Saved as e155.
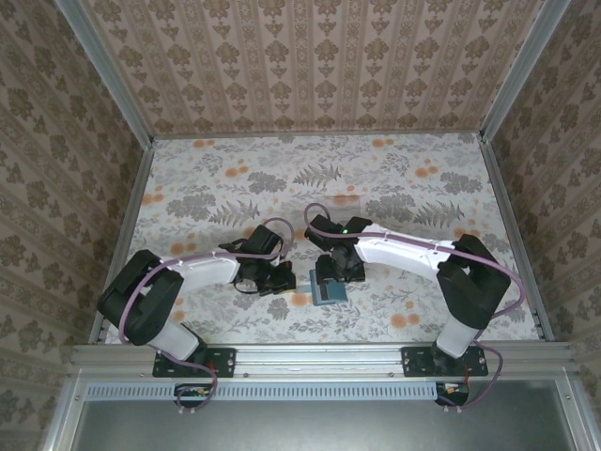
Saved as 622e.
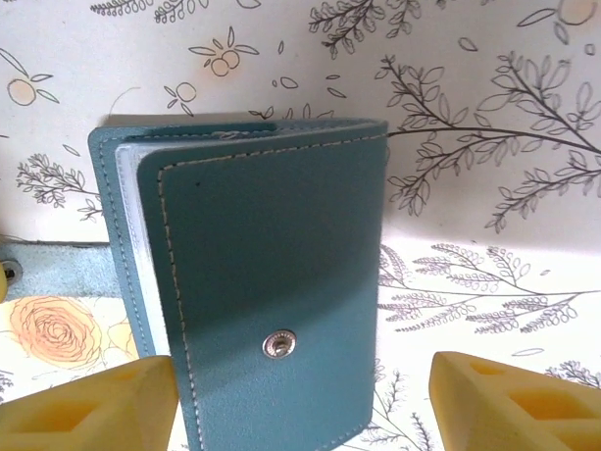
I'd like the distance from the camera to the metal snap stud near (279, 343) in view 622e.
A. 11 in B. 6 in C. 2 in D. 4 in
D
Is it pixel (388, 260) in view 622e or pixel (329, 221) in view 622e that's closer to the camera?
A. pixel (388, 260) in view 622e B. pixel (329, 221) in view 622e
B
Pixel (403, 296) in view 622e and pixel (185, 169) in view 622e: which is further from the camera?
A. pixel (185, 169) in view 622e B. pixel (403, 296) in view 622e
B
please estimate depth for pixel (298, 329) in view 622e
4 in
